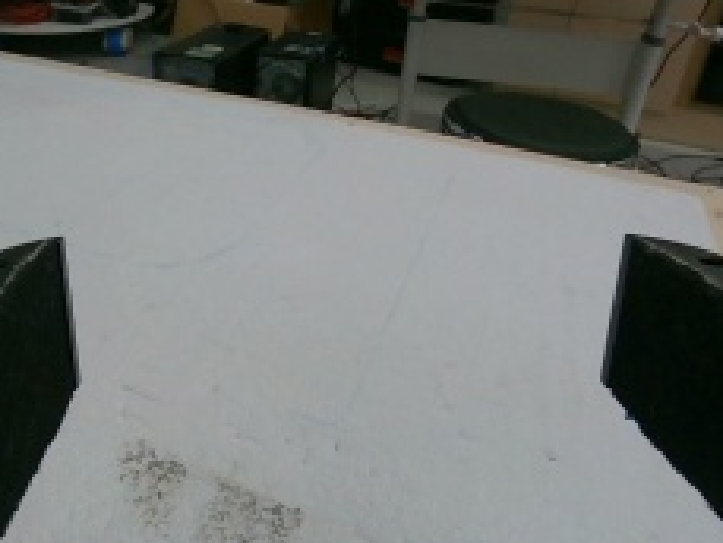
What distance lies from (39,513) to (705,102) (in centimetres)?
264.6

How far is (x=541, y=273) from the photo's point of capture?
0.980 feet

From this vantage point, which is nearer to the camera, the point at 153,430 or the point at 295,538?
the point at 295,538

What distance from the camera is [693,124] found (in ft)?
7.904

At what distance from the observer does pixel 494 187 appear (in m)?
0.370

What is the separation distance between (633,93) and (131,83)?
1.459m

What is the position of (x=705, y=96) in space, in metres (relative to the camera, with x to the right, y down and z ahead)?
(1.127, -0.585, 2.424)

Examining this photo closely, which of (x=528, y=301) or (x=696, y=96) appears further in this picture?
(x=696, y=96)

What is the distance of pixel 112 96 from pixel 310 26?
2.373 m

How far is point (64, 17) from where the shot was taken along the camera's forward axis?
2593 mm

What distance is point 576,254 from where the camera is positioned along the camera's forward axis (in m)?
0.317

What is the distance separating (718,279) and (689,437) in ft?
0.069

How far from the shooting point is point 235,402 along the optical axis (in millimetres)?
206

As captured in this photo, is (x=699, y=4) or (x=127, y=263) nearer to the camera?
(x=127, y=263)

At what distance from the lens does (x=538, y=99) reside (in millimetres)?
1292

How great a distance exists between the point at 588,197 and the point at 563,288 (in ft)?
0.331

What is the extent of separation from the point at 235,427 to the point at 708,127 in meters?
2.548

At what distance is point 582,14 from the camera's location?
7.788 feet

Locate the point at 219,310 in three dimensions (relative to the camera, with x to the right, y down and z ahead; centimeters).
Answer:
(-5.2, 1.4, 24.6)

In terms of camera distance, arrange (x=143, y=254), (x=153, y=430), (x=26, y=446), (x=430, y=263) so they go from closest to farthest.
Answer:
(x=26, y=446) → (x=153, y=430) → (x=143, y=254) → (x=430, y=263)

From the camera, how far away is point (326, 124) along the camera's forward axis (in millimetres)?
424

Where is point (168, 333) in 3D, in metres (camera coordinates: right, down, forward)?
(-0.066, 0.021, 0.230)

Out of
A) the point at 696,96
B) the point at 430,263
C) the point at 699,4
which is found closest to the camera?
the point at 430,263
